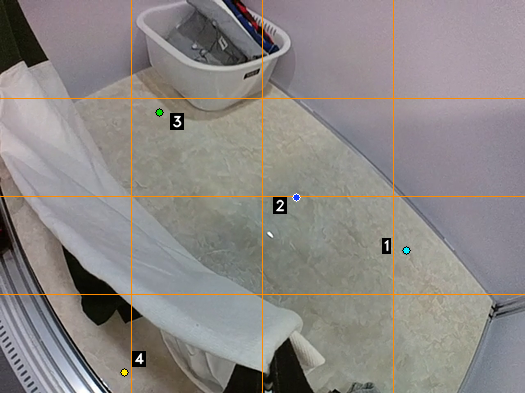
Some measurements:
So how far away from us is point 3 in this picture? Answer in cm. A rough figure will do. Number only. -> 59
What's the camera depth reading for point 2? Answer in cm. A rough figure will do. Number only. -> 56
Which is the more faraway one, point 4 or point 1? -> point 1
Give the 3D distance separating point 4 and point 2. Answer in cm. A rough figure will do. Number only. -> 44
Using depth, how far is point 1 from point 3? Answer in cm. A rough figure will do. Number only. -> 63
